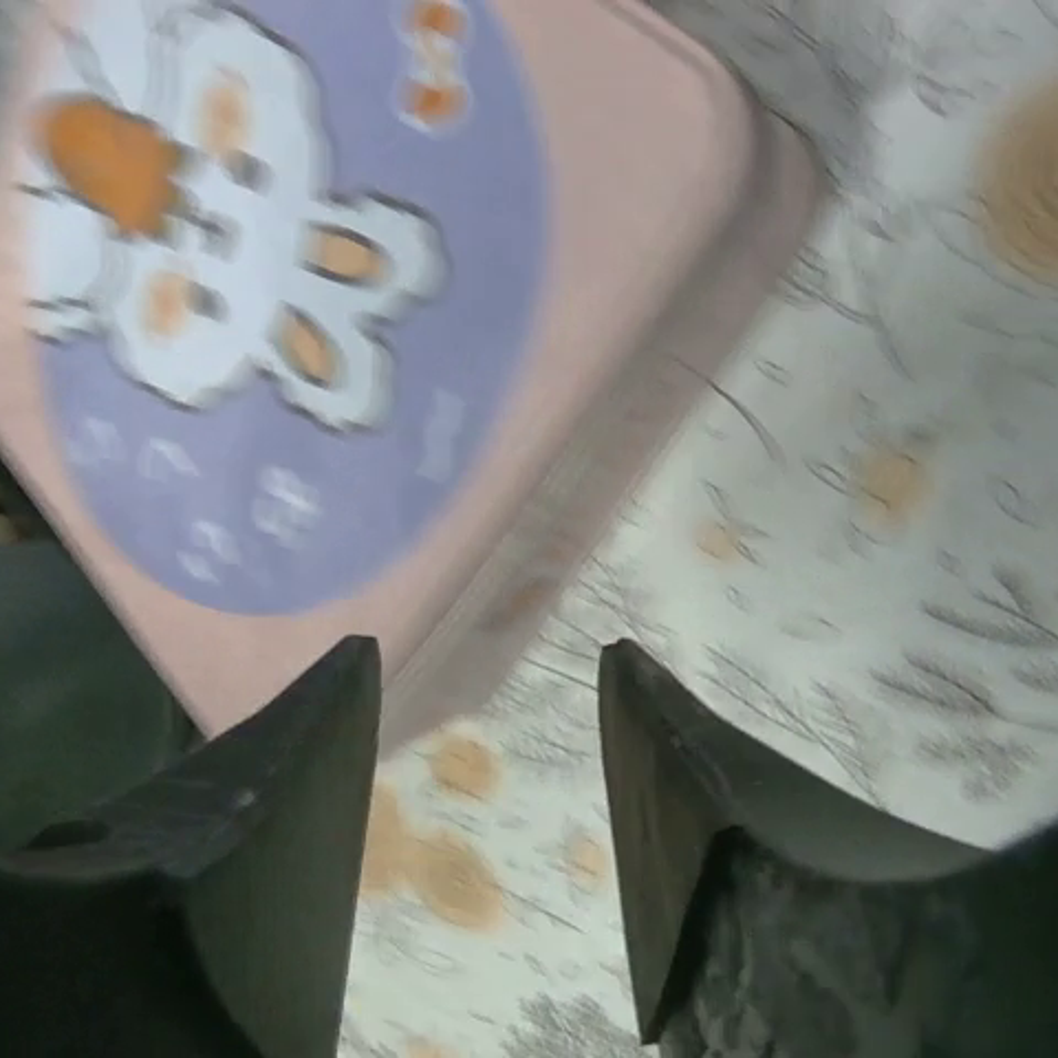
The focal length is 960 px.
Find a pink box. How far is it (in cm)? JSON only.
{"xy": [391, 236], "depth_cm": 19.9}
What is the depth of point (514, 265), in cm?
18.3
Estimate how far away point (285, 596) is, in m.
0.225
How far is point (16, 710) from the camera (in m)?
0.425
